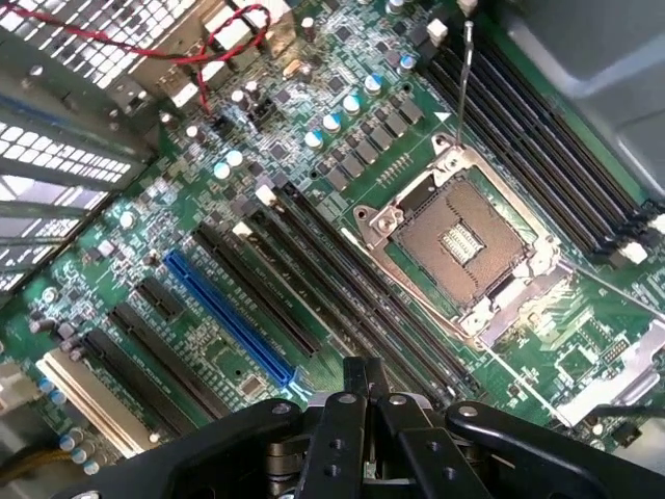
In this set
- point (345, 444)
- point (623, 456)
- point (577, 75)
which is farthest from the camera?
point (623, 456)

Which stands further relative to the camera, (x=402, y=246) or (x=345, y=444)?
(x=402, y=246)

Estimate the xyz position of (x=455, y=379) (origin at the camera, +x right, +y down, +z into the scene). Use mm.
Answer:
(67, 68, 219)

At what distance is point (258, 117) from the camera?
0.672ft

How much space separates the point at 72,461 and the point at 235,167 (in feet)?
0.596

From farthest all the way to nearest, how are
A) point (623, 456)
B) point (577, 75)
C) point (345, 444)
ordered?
point (623, 456) > point (577, 75) > point (345, 444)

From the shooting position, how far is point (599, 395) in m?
0.164

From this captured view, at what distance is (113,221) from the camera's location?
0.217 metres

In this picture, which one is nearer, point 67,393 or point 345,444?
point 345,444

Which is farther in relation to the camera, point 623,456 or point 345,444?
point 623,456

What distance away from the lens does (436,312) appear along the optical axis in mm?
206

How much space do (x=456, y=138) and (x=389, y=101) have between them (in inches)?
1.59

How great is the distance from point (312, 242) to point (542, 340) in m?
0.135

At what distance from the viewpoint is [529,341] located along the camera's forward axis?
0.219 meters

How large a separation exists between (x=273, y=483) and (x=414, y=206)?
0.153 meters

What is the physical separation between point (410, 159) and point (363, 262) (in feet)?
0.196

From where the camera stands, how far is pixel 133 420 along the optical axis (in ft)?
0.712

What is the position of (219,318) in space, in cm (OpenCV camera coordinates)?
(-5.7, 3.3, 20.9)

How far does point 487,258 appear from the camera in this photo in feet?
0.708

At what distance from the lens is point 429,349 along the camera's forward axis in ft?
0.716

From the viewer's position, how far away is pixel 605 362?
0.719 feet

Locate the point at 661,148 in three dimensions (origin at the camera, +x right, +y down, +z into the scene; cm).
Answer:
(15.4, -5.0, 18.9)

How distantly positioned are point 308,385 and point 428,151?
140 millimetres
